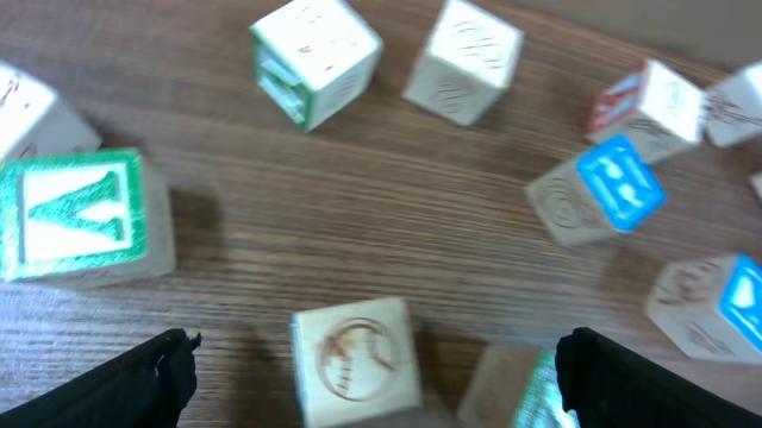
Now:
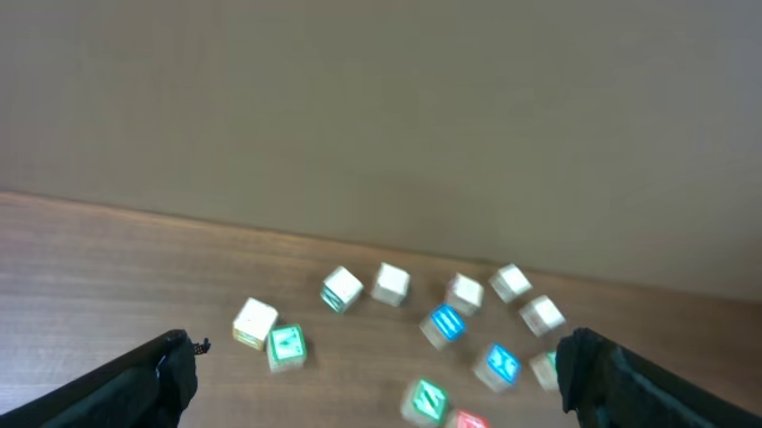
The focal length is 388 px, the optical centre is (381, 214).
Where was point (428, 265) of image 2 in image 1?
[554, 36]
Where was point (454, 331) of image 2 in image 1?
[634, 204]
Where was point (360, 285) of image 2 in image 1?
[372, 49]
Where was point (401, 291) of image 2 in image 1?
[499, 78]
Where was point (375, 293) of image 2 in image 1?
[415, 82]
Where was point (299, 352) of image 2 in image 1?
[121, 242]
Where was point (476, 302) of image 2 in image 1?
[692, 136]
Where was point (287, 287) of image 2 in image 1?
[160, 41]
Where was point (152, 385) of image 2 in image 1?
on the gripper
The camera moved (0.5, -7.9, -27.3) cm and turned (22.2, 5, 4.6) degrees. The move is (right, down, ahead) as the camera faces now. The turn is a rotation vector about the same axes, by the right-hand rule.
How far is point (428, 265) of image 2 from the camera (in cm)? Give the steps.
In image 1: (554, 36)
Lens distortion: small
Corrected for the turn = (554, 36) rotated by (-22.2, -5, -4.6) degrees = (493, 190)
Parallax in y = 190 - 265 = -75 px
Pixels from centre = 190 - 214 = -24 px
Depth = (focal length * move down - pixels from centre * move ahead) / parallax = (388 * (-7.9) - (-24) * (-27.3)) / (-75) = (-3065.2 - 655.2) / (-75) = -3720.4 / (-75) = 49.6 cm
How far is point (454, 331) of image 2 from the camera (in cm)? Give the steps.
In image 1: (634, 204)
Lens distortion: small
Corrected for the turn = (634, 204) rotated by (-22.2, -5, -4.6) degrees = (605, 337)
Parallax in x = 605 - 454 = 151 px
Pixels from centre = 605 - 381 = 224 px
Depth = (focal length * move right - pixels from centre * move ahead) / parallax = (388 * 0.5 - 224 * (-27.3)) / 151 = (194 - (-6115.2)) / 151 = 6309.2 / 151 = 41.8 cm
